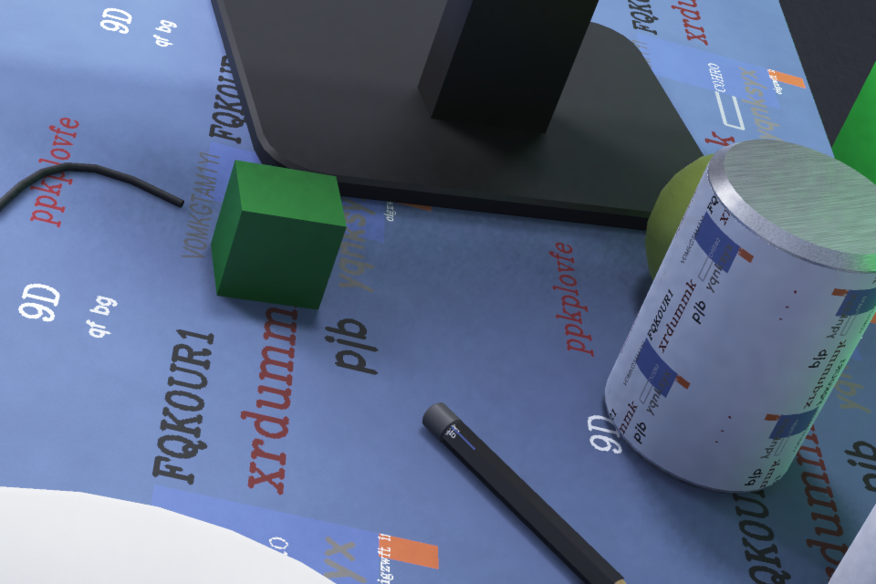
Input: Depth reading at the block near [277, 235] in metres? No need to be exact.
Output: 0.66 m
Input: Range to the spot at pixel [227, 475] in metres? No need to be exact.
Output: 0.59 m
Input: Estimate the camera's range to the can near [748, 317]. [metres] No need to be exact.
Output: 0.62 m
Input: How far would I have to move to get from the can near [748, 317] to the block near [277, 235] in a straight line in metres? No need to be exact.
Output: 0.17 m
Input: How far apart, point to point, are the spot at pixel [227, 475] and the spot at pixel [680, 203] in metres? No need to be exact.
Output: 0.22 m
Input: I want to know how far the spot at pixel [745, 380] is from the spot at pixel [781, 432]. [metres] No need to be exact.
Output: 0.03 m
